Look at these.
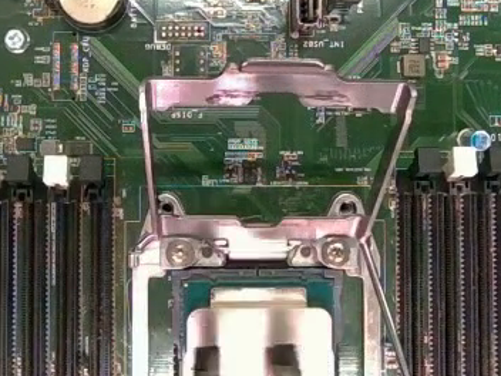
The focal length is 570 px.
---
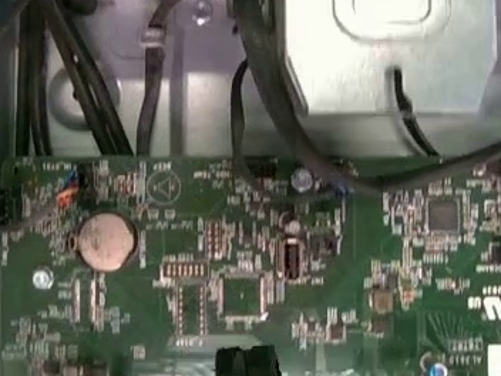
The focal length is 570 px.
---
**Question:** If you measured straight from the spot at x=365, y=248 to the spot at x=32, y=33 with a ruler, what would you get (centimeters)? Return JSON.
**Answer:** {"result_cm": 15.3}

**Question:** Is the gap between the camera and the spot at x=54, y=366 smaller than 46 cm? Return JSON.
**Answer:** {"result": true}

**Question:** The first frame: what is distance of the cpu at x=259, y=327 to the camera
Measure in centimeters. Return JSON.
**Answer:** {"result_cm": 16.9}

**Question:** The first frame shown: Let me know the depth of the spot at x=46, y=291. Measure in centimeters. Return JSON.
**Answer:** {"result_cm": 17.2}

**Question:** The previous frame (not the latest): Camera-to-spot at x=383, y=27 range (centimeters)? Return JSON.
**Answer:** {"result_cm": 17.8}

